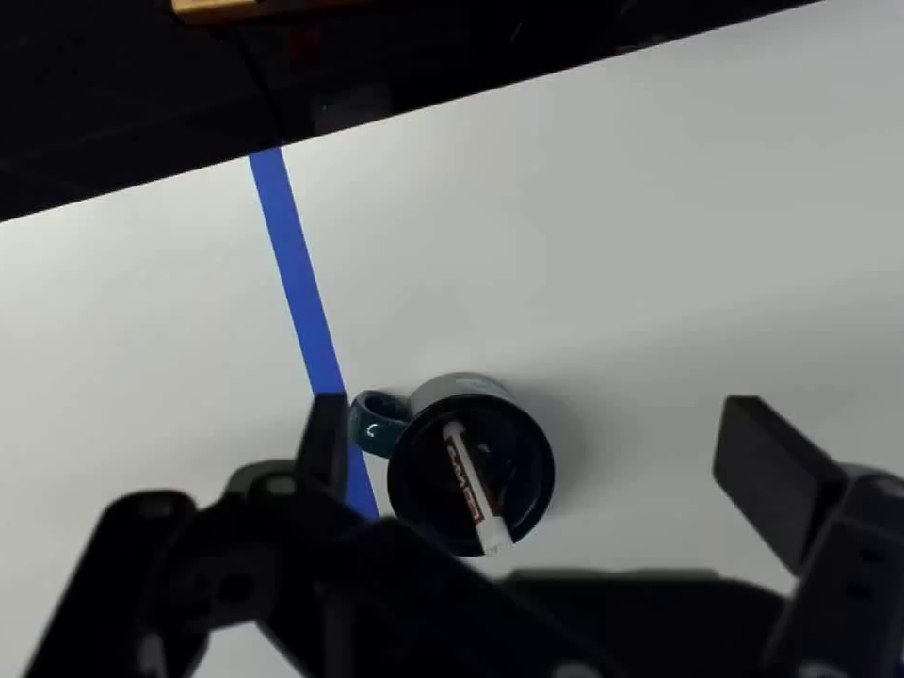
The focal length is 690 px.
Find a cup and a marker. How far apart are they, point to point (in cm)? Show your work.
Cup: at (397, 425), depth ≈ 43.5 cm
Marker: at (485, 511), depth ≈ 41.8 cm
Offset in the image plane ≈ 7.3 cm
Depth offset = 43.5 − 41.8 = 1.7 cm
Straight-line distance = √(offset in the image plane² + depth offset²) = √(7.3² + 1.7²) = 7.5 cm
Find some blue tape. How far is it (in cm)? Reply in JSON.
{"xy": [271, 180], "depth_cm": 48.2}
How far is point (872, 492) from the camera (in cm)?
11.3
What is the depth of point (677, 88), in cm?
46.8
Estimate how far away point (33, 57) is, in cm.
135.2
